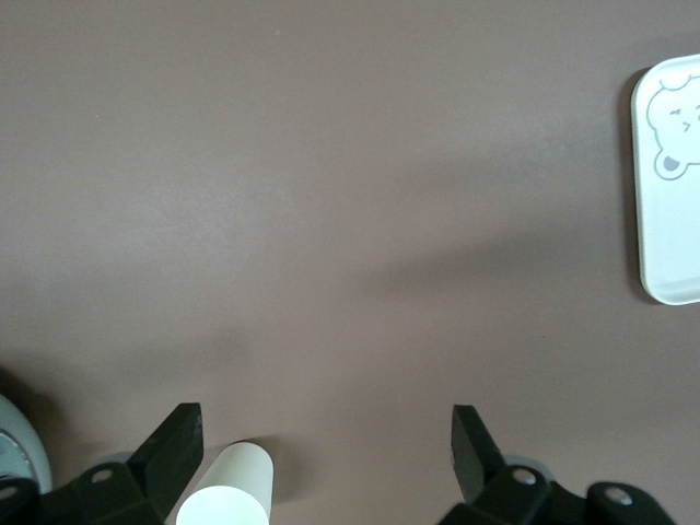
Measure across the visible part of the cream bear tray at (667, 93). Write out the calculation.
Real size ≈ 21.8 cm
Edges: (666, 61), (666, 303)
Size in pixels = 303 - 61 = 242 px
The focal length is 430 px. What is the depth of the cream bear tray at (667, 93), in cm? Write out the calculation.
Depth = focal length * real size / size in pixels = 430 * 21.8 / 242 = 38.7 cm
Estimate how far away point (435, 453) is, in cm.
43.3
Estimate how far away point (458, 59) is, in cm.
37.2
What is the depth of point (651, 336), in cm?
41.7
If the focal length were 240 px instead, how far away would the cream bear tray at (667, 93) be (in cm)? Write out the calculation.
Depth = focal length * real size / size in pixels = 240 * 21.8 / 242 = 21.6 cm
